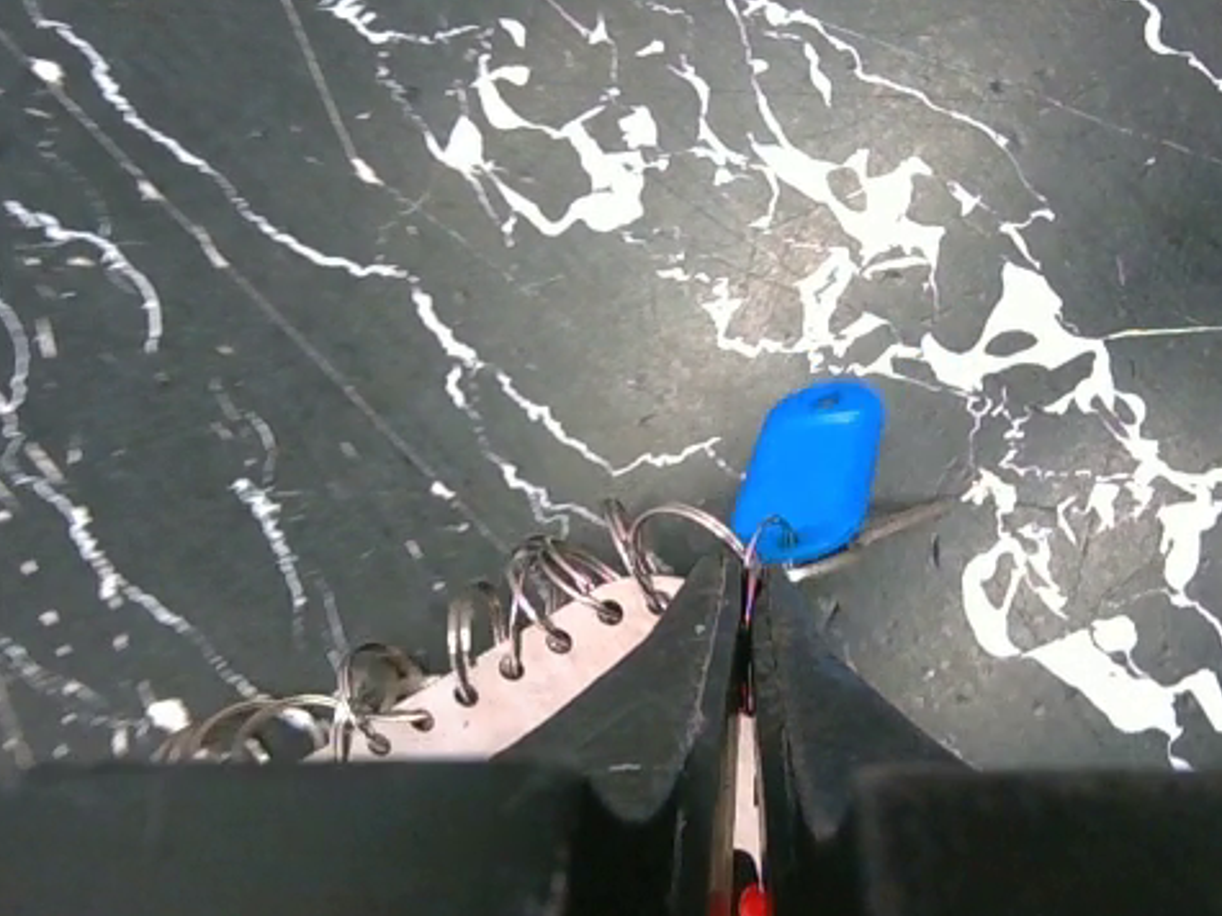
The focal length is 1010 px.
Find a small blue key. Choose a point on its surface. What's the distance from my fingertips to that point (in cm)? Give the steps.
Where the fingertips would meet: pixel (745, 585), depth ≈ 14.9 cm
Small blue key: pixel (809, 482), depth ≈ 15.8 cm
Forward = object depth - fingertip depth = 15.8 - 14.9 = 0.9 cm
Right of the fingertips ≈ 1.0 cm
Down from the fingertips ≈ -1.5 cm
Straight-line distance = sqrt(forward^2 + right^2 + down^2) = sqrt(0.9^2 + 1.0^2 + (-1.5)^2) = 2.0 cm
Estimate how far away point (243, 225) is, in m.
0.193
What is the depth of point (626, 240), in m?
0.193
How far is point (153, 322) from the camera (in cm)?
19.3
